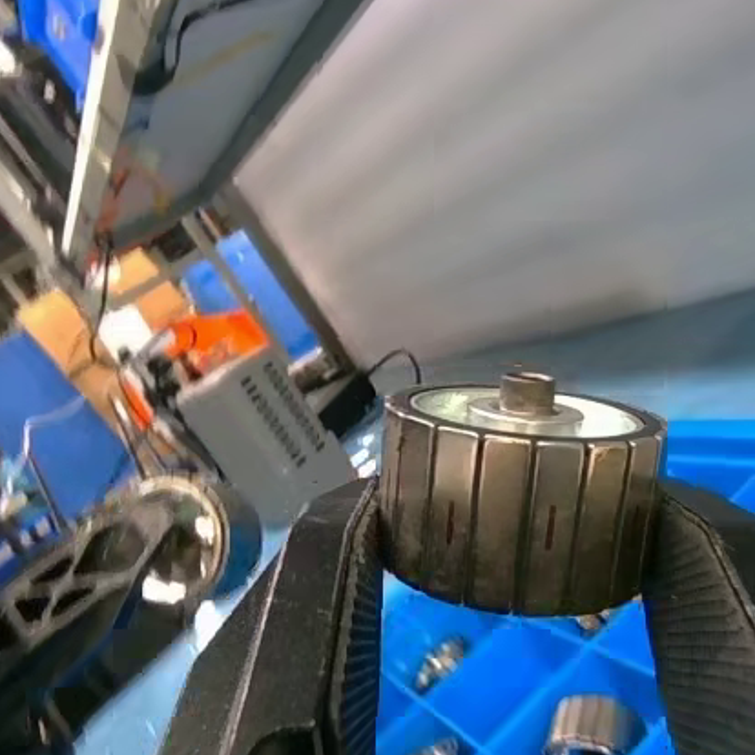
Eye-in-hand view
Q1. Does the ribbed metal roller have a width below 2 centimetres? (Y/N)
A1. N

Q2. Without touching the camera, which way should the ribbed metal roller be moved sideways so that it's centred horizontally in the frame?
A2. Left

